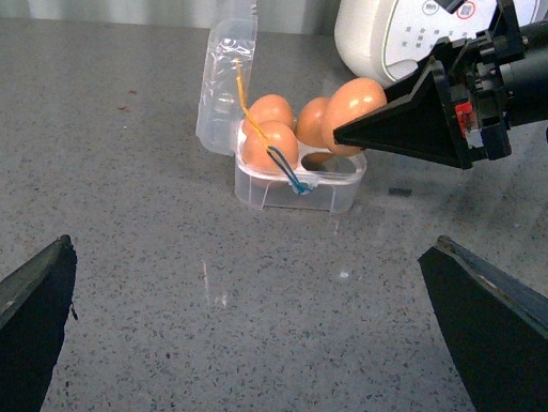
**Question:** if the hand moves 13 cm straight ahead, does it still fall short of the box at 297,189
Return a boolean.
**Answer:** true

**Question:** How far are you from the egg at 354,107? Measure from the fingertips. Roughly is fine.
**Answer:** 22 cm

**Question:** Give me the side offset to the box at 297,189, measured from the fingertips. Roughly is fine.
**Answer:** 5 cm to the right

